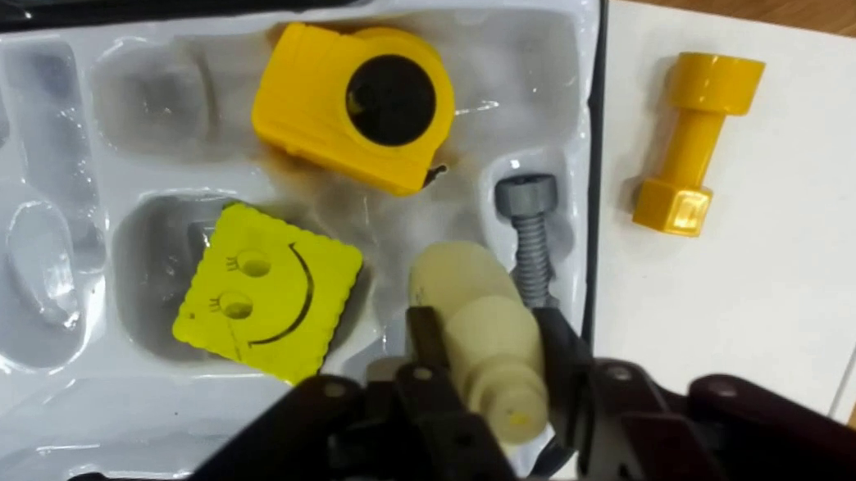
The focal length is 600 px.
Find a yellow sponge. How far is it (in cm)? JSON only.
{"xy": [275, 278], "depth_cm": 19.8}
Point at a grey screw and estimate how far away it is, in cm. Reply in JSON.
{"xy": [526, 193], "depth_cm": 19.9}
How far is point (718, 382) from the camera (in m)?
0.122
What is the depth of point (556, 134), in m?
0.202
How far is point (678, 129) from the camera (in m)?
0.236
